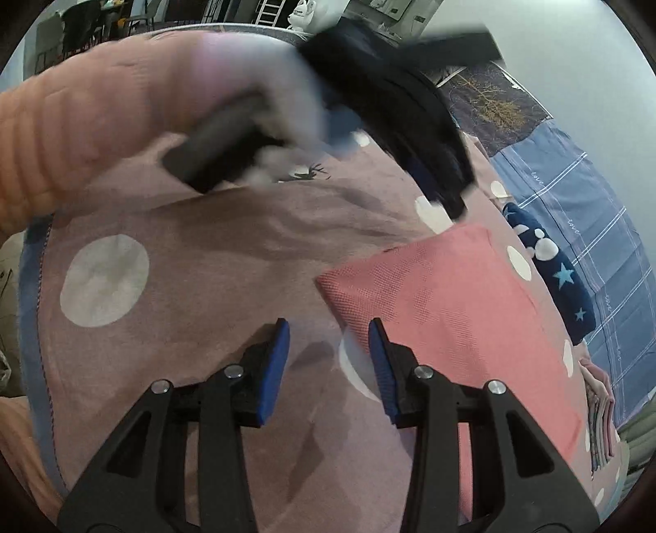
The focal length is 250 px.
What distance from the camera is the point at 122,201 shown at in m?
0.133

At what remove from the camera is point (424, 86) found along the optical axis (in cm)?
8.9

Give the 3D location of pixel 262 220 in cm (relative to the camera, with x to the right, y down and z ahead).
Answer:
(-4.6, -2.7, 17.1)

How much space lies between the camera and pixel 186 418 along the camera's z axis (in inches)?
2.42

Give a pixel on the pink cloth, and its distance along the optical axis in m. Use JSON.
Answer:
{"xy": [451, 311], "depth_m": 0.175}

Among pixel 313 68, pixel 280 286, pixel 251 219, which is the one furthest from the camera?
pixel 251 219

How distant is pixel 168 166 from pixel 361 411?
0.174m

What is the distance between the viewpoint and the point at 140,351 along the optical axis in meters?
0.093

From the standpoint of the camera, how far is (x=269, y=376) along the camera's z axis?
81 millimetres

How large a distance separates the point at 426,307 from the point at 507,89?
1.328 meters

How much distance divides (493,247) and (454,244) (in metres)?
0.101

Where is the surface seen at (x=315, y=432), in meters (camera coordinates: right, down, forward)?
(-0.007, 0.086, 0.103)

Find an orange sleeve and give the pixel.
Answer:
[82,115]

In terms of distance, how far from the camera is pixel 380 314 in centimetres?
14.9

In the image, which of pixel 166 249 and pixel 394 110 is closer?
pixel 394 110

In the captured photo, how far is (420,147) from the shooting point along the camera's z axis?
0.111m

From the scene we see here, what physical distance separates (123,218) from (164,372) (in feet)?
0.355

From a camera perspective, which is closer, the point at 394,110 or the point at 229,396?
the point at 229,396

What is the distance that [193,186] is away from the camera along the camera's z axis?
12.7 cm
